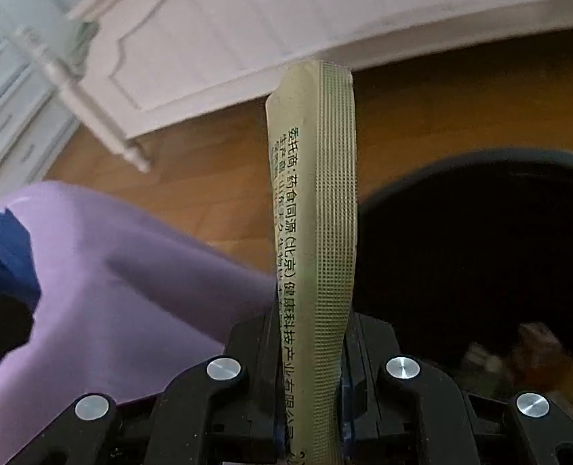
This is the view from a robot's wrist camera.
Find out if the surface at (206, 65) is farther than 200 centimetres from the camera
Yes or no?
no
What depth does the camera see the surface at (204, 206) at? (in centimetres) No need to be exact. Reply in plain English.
Measured from the camera, the surface at (204, 206) is 118 centimetres away.
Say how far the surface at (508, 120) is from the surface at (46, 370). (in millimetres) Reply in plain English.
The distance separating the surface at (508, 120) and the surface at (46, 370) is roughly 925 millimetres.
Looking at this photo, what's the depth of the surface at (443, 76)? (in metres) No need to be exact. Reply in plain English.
The range from the camera to the surface at (443, 76) is 0.98 metres.
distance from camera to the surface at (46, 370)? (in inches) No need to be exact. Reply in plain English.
The distance from the camera to the surface at (46, 370) is 7 inches.
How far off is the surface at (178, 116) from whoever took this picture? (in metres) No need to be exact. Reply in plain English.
Seen from the camera, the surface at (178, 116) lies at a depth of 1.24 metres.
